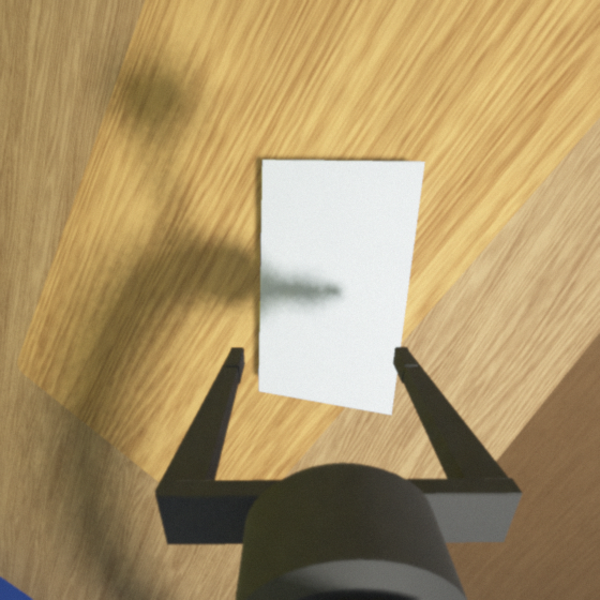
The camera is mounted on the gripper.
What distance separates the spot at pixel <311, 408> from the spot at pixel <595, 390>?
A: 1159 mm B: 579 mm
A
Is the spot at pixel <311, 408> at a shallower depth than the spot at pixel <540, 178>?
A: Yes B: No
B
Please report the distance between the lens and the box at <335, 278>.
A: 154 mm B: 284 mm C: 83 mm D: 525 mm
B
